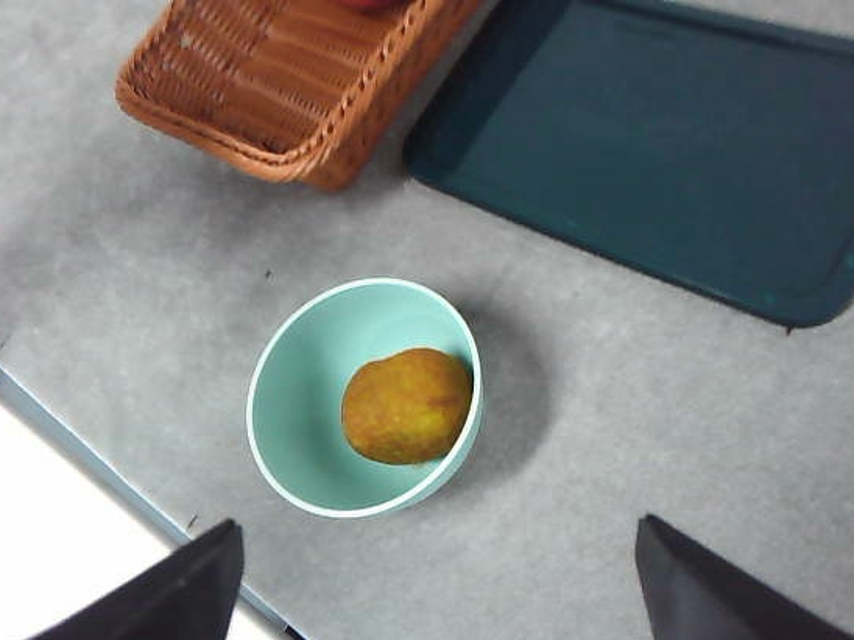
How far forward of the tool tip is the dark rectangular tray seen at (678, 140), along the tool axis (inches)?
=> 11.8 inches
How far forward of the tool tip is the bowl seen at (298, 422), along the tool axis (inches)?
=> 9.2 inches
How much higher or lower than the tool line is the dark rectangular tray seen at (678, 140), as seen by the wrist camera (inches)?
=> Up 2.0 inches
